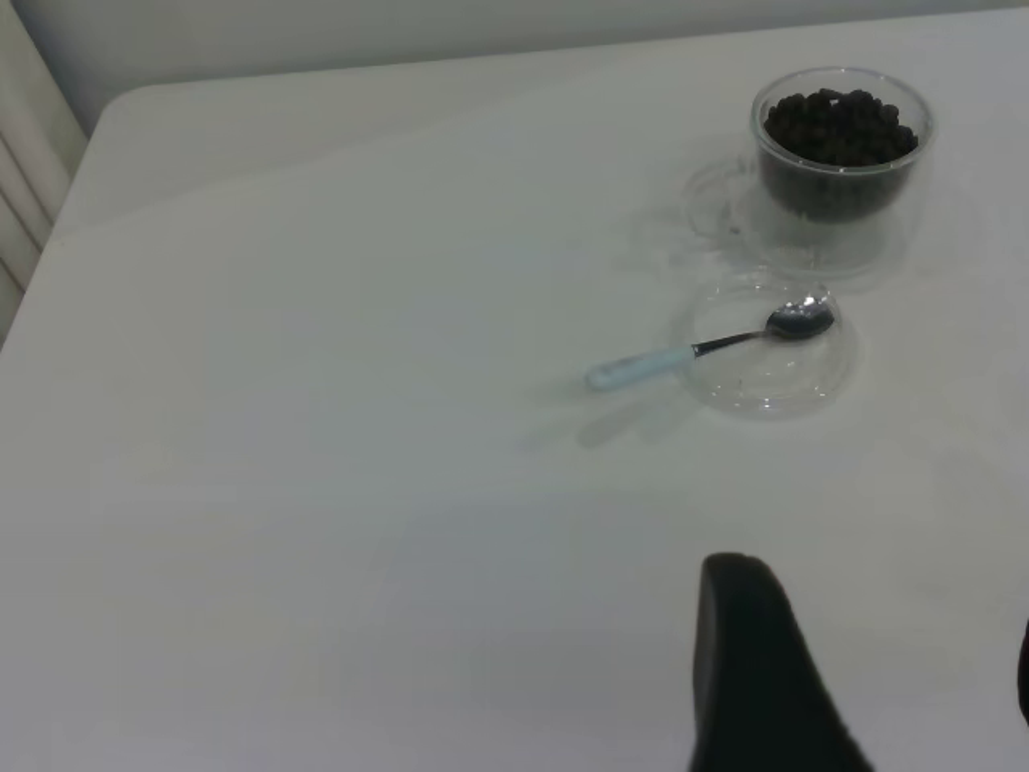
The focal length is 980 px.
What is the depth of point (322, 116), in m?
0.65
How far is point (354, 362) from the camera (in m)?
0.51
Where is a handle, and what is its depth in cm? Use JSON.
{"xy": [608, 377], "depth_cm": 48.5}
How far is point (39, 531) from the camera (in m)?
0.46
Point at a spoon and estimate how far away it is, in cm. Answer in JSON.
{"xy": [801, 320], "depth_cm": 49.7}
